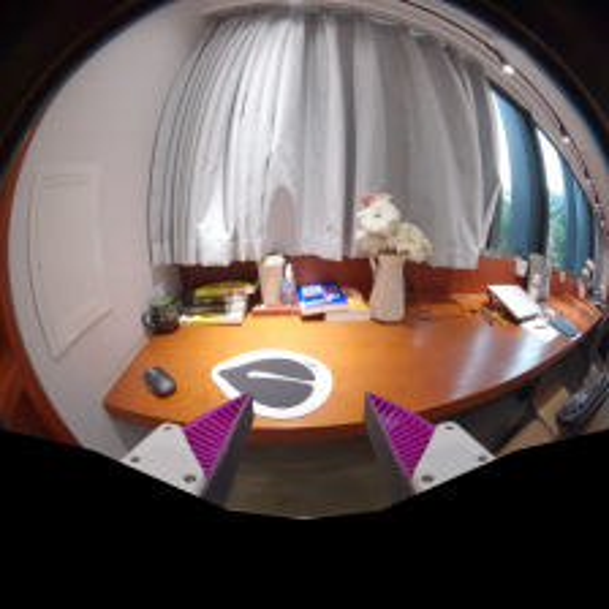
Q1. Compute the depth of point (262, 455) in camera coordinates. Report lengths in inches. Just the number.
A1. 41.9

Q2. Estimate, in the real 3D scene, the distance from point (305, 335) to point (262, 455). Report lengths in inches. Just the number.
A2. 33.5

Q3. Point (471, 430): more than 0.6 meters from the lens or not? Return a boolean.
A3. true

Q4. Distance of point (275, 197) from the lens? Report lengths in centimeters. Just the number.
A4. 65.8

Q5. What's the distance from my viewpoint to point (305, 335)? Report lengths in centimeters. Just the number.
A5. 66.7

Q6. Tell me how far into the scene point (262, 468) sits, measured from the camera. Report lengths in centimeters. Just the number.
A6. 98.4

